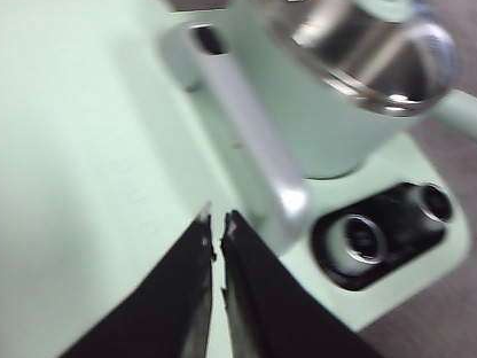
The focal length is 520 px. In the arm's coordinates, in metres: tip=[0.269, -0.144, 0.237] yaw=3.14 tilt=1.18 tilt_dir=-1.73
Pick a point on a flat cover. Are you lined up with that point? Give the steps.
Flat cover: pixel (38, 161)
Where the gripper would land, going straight down: below the picture
Error right in the picture ≈ -0.051 m
Error up in the picture ≈ 0.093 m
Picture right, in the arm's axes = (cos(yaw), sin(yaw)) = (cos(3.14), sin(3.14)) = (-1.000, 0.002)
Picture up, in the arm's axes = (-sin(yaw), cos(yaw)) = (-0.002, -1.000)
Move = error right × picture right + error up × picture up = -0.051 × (-1.000, 0.002) + 0.093 × (-0.002, -1.000) = (0.051, -0.093) m
Goal = tip + move = (0.269, -0.144) + (0.051, -0.093) = (0.320, -0.237) m
Length of the move = √(0.051² + (-0.093)²) = 0.106 m
Lined up (within 0.02 m)? 0.106 ≥ 0.02, so no
